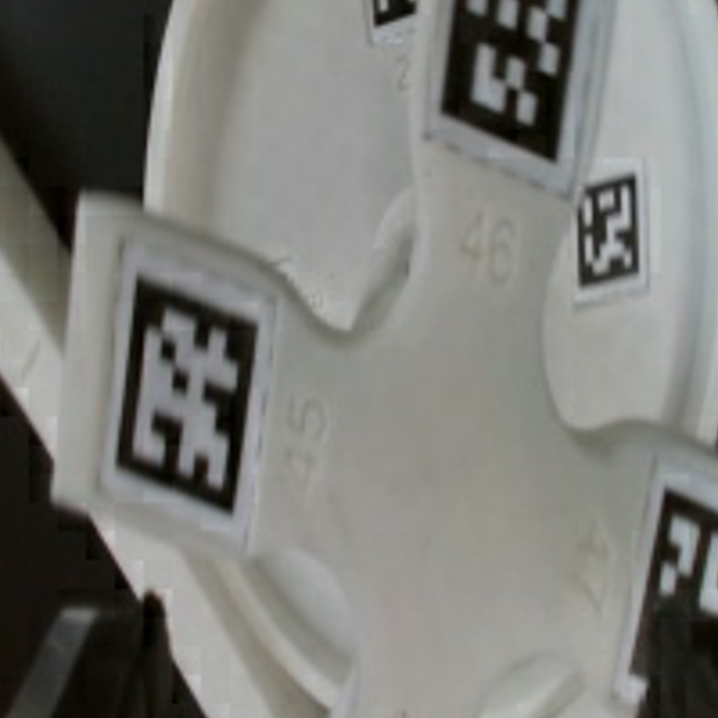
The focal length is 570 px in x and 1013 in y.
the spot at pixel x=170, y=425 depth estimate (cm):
9.5
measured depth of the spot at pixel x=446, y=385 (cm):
9.6
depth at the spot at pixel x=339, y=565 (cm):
9.9
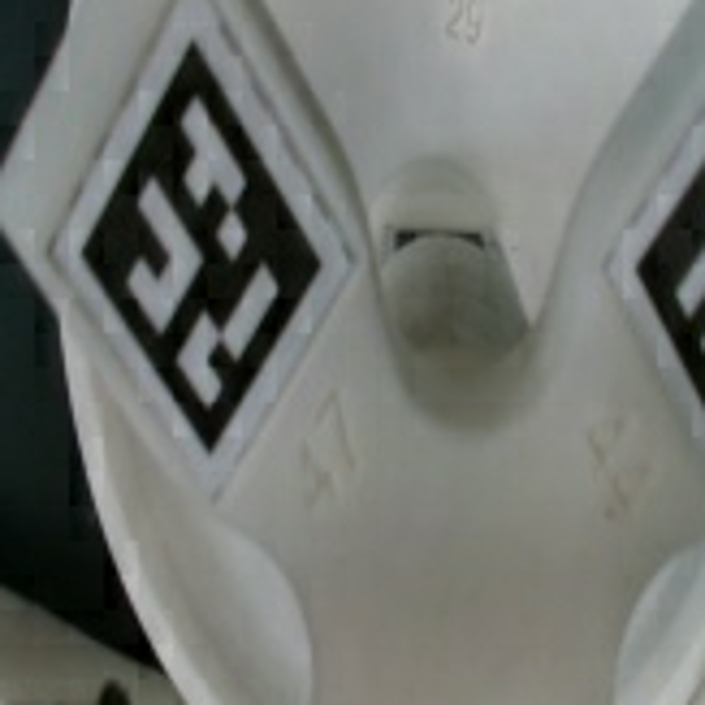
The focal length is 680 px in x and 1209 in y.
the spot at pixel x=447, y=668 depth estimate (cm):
9.2
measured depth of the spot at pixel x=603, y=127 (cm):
18.4
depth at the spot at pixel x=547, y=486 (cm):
8.7
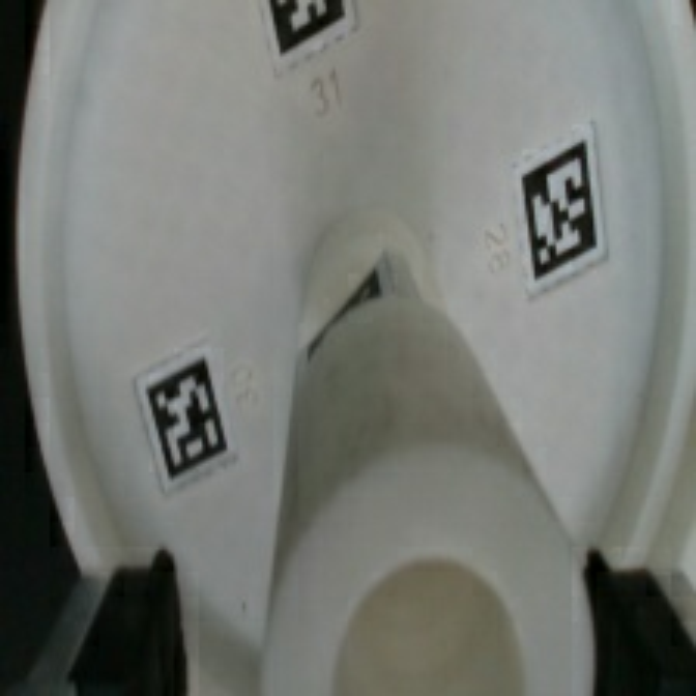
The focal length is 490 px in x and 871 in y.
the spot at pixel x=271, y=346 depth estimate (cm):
16.0
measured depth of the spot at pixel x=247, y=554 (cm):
17.3
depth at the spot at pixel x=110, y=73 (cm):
14.3
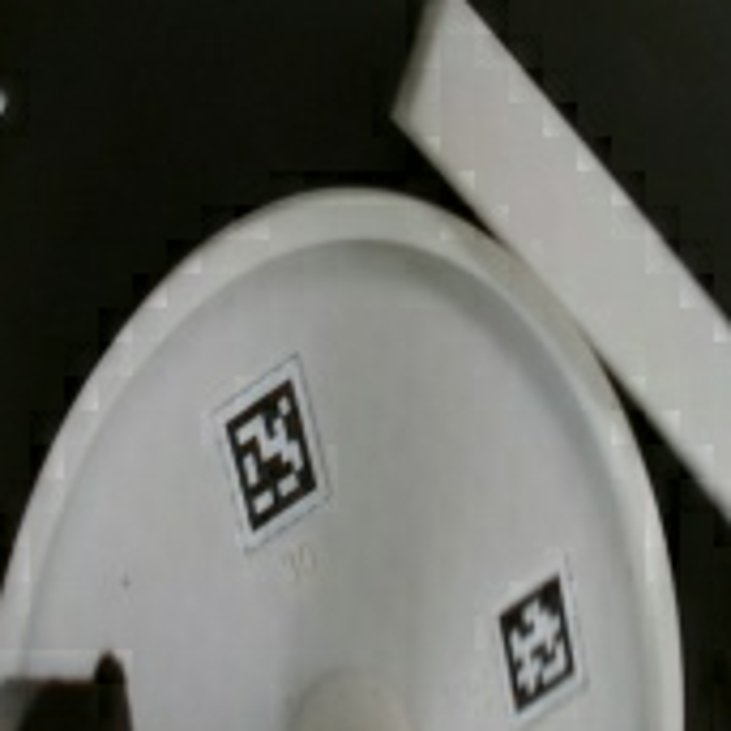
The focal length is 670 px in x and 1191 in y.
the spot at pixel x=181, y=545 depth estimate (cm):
19.3
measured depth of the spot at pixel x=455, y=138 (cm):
16.5
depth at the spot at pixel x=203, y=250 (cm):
17.5
